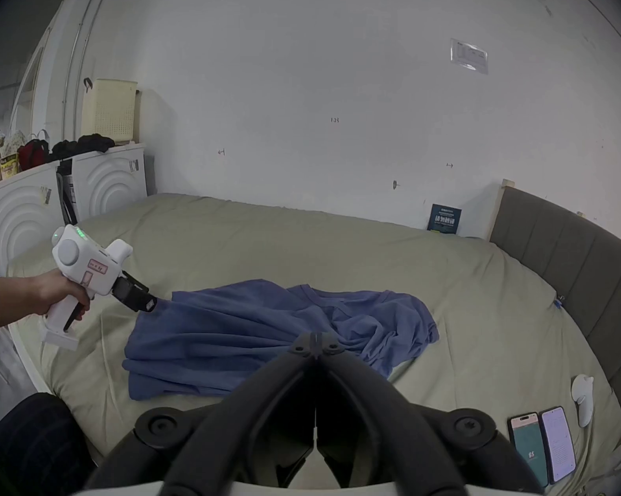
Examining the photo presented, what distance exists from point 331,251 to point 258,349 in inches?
17.70

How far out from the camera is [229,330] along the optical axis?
318 mm

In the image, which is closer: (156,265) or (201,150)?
(156,265)

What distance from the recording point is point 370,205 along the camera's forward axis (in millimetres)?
1124

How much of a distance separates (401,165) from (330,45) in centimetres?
73.2

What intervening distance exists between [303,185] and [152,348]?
1042 millimetres

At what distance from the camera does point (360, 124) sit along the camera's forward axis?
0.970 meters

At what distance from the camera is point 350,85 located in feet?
2.936

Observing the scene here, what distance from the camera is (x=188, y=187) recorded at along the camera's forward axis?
4.330 feet

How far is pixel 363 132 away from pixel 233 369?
1.089 meters

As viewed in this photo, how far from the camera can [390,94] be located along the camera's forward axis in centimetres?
87.2

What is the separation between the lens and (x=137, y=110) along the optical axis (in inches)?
44.81

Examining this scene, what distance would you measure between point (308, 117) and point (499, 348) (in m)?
1.185

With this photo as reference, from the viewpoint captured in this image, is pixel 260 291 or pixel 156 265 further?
pixel 156 265

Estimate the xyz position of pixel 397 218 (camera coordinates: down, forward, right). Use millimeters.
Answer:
(-157, 1117, 459)

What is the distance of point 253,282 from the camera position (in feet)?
1.586

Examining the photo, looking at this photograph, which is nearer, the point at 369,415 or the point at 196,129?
the point at 369,415

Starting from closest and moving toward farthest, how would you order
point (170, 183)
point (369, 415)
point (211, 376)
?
point (369, 415) → point (211, 376) → point (170, 183)

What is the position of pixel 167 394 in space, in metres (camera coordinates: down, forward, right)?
(0.210, 0.233, -0.205)

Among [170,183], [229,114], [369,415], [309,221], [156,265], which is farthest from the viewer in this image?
[170,183]

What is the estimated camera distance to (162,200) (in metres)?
1.077

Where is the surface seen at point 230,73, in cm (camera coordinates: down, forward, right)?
(-99.5, 96.6, -46.5)

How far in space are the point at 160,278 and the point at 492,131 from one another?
1.521 metres
